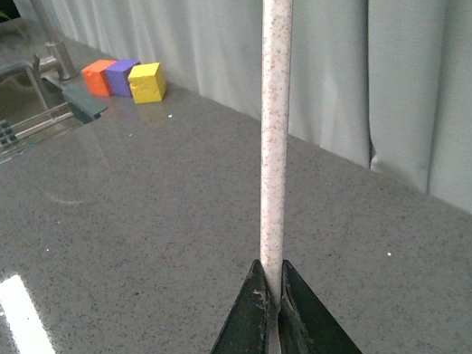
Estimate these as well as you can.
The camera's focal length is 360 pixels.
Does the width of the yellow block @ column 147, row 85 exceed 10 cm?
Nope
